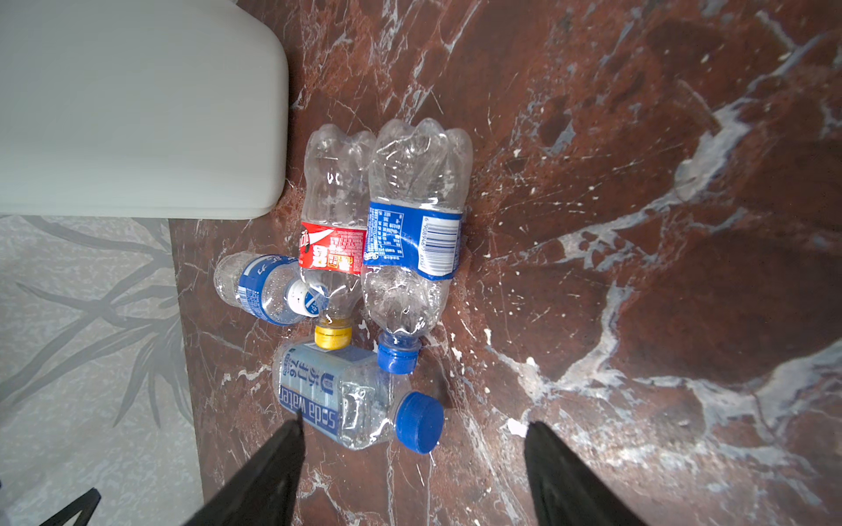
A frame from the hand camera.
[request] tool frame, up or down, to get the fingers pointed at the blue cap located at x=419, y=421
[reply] down
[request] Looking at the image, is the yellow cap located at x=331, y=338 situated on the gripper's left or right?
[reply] left
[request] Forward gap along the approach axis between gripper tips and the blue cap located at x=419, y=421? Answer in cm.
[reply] 6.2
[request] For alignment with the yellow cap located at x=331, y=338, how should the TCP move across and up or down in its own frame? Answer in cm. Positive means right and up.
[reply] (-6.0, -6.7)
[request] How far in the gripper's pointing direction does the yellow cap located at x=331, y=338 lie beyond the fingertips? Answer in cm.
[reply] 12.6
